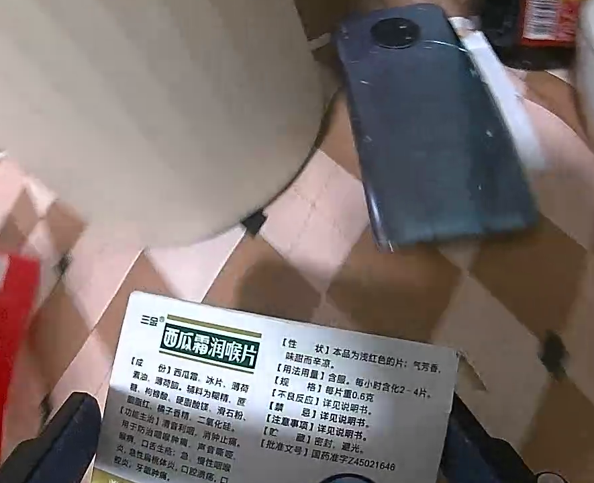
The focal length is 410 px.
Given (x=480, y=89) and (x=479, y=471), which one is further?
(x=480, y=89)

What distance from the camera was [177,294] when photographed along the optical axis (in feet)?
0.563

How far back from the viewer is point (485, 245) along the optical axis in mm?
148

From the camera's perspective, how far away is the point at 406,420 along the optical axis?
0.291 ft

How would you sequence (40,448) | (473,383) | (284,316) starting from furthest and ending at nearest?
(284,316) → (473,383) → (40,448)

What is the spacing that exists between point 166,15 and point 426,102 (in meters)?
0.115

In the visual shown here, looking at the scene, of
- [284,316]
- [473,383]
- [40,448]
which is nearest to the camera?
[40,448]

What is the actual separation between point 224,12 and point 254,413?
0.115 m

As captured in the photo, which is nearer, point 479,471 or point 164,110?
point 479,471

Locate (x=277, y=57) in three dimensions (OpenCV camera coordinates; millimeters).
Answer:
(-6, -66, 139)

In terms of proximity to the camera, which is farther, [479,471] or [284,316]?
[284,316]

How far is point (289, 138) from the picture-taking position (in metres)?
0.166

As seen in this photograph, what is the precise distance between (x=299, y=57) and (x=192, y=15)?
52 mm

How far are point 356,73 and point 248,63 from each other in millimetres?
71

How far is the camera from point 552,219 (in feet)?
0.475

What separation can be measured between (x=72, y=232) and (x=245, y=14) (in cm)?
15.4

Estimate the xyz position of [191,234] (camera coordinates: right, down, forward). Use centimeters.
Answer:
(-4.5, -0.4, 17.5)

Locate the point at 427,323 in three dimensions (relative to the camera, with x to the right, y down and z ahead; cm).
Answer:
(4.7, 2.8, 14.2)

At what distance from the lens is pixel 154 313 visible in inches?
4.06

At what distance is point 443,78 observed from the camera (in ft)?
0.571

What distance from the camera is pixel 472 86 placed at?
171 mm

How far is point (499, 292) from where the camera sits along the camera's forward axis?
14.0cm

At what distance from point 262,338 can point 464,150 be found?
0.116 m
